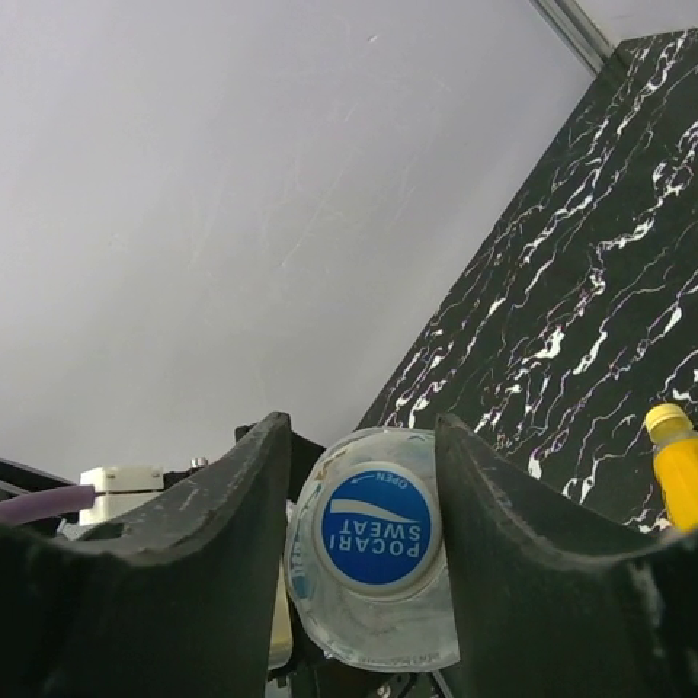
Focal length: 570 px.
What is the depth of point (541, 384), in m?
0.605
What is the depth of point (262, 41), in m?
0.672
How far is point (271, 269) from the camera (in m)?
0.774
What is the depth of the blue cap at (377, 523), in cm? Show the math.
Actual span ≈ 3.0 cm
Edges: (377, 461), (377, 594)
Apparent span = 594 - 461 = 133 px
Distance = focal length · actual span / apparent span = 570 · 3.0 / 133 = 12.9 cm
